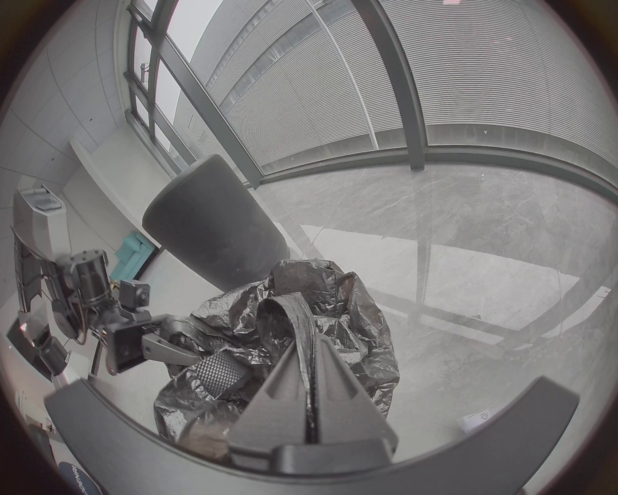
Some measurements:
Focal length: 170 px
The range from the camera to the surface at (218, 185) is 38 cm.
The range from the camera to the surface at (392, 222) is 48 cm.
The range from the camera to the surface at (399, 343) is 30 cm.
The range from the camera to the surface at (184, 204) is 33 cm.
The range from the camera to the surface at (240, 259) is 44 cm.
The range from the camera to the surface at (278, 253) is 54 cm.
